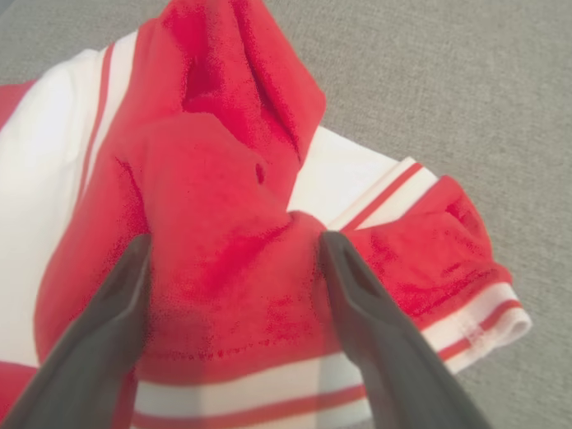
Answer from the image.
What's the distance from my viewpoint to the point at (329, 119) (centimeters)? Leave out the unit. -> 18.2
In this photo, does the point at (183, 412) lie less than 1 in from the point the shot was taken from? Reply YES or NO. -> NO
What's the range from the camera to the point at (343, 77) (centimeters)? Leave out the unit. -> 19.3
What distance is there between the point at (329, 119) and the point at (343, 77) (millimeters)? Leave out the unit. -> 26
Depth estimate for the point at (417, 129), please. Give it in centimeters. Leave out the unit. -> 18.7
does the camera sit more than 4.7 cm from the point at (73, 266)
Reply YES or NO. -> YES
